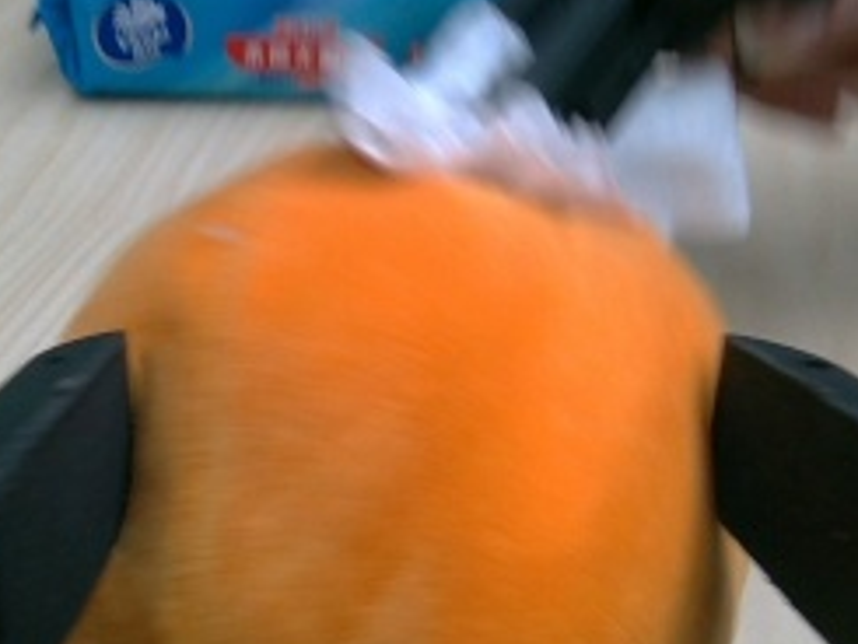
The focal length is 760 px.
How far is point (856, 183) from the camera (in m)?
0.307
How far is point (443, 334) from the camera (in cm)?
9.7
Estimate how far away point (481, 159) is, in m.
0.111
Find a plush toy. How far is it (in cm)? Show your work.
Pixel: (421, 565)
Opposite edges: (138, 446), (705, 446)
Size in the image = 705 − 138 = 567 px
Real size ≈ 7.0 cm
Distance = focal length × real size ÷ size in the image = 760 × 7.0 ÷ 567 = 9.4 cm
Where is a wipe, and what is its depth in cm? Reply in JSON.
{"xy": [635, 159], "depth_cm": 13.4}
